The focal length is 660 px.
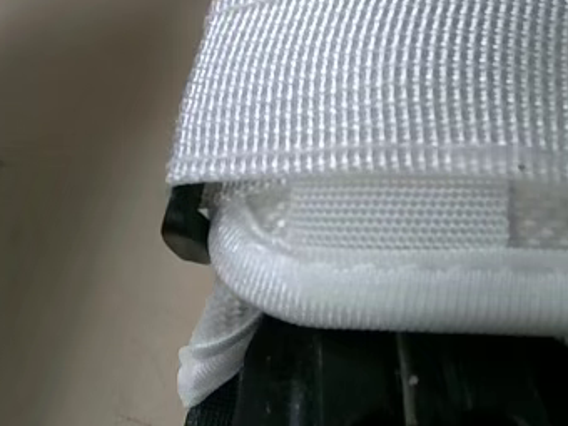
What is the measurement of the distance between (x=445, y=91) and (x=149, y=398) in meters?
0.088

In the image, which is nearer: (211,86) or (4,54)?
(211,86)

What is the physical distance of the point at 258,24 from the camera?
0.070 meters

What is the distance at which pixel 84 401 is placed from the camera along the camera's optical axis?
12.6 cm

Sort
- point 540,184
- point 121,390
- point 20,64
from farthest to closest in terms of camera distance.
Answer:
point 20,64 → point 121,390 → point 540,184

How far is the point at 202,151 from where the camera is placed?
0.065 metres

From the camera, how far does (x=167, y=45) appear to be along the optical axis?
18.4 cm

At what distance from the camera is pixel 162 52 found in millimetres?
183

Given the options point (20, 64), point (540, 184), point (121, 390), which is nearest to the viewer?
point (540, 184)

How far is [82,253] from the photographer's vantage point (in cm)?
14.7

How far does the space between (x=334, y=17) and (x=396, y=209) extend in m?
0.021

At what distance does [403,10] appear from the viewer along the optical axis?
0.203 feet

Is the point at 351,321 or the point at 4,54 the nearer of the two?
the point at 351,321

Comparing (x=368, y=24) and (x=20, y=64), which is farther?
(x=20, y=64)

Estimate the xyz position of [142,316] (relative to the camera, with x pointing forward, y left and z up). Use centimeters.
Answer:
(13.4, 2.8, -2.0)

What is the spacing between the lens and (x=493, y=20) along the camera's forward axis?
0.196 feet

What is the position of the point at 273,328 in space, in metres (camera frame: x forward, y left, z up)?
(0.066, 0.001, -0.011)

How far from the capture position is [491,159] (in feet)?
0.186

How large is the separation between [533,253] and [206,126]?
1.31 inches

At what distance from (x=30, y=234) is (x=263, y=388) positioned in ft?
0.356

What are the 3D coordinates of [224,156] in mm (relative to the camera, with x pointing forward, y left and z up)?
(64, 6, 6)

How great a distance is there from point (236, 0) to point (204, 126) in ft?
0.059
